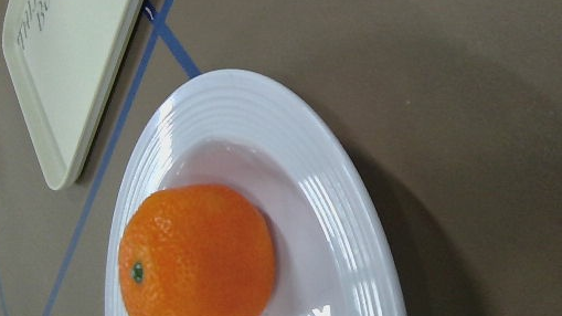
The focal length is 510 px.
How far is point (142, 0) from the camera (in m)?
0.352
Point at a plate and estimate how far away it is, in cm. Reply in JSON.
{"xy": [232, 127], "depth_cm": 21.0}
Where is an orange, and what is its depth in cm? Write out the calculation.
Position in the image: (194, 253)
Edges: (119, 276), (272, 248)
Size in pixels = sqrt((272 - 119)**2 + (276 - 248)**2) = 156 px
Actual size ~ 6.0 cm
Distance = focal length * actual size / size in pixels = 510 * 6.0 / 156 = 19.6 cm
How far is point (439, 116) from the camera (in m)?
0.189
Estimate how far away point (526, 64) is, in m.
0.168
